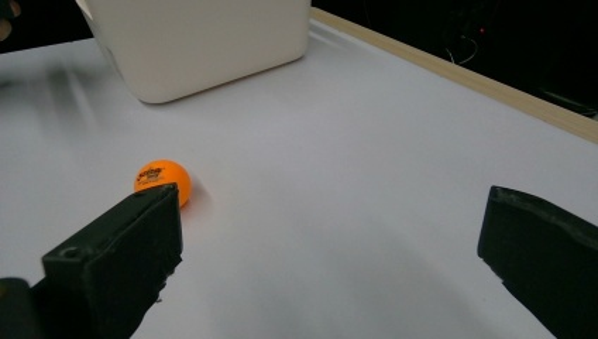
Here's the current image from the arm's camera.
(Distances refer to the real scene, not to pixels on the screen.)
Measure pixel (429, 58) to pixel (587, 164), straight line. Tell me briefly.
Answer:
It comes to 28.2 centimeters.
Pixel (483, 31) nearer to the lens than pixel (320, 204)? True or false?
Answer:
False
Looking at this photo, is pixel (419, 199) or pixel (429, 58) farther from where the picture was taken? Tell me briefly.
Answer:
My answer is pixel (429, 58).
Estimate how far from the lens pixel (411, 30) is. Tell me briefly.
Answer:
About 136.6 centimeters from the camera.
